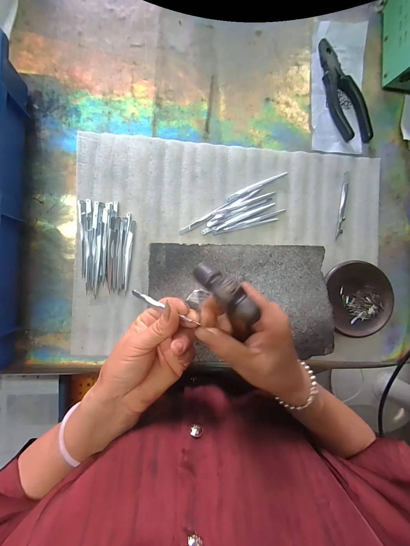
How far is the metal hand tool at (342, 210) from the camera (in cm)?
37.4
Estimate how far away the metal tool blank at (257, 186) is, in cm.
36.1
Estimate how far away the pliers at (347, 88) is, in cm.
37.2
